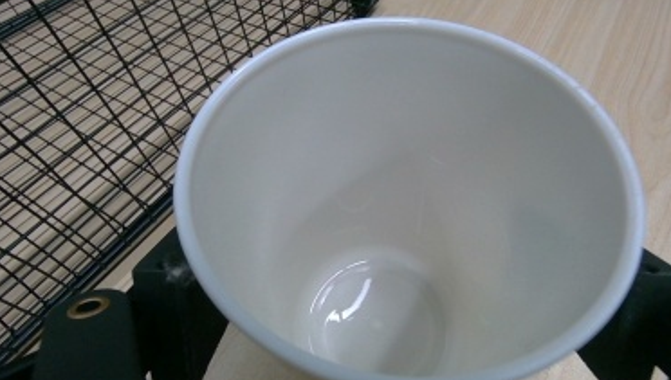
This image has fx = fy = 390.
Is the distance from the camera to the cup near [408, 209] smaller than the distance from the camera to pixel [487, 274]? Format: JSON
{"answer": false}
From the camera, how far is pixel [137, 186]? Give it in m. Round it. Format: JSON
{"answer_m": 0.19}
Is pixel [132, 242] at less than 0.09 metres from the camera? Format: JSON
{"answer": false}
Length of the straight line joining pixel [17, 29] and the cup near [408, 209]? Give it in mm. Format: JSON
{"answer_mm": 307}
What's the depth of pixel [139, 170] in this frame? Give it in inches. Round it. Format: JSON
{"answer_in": 8}
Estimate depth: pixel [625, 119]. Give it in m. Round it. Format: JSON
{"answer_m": 0.20}
